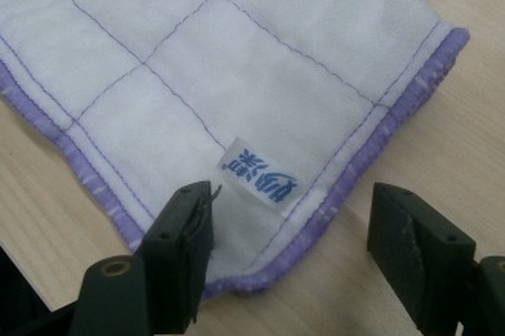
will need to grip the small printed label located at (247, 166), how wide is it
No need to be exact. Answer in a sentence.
The small printed label located at (247, 166) is approximately 1 cm in width.

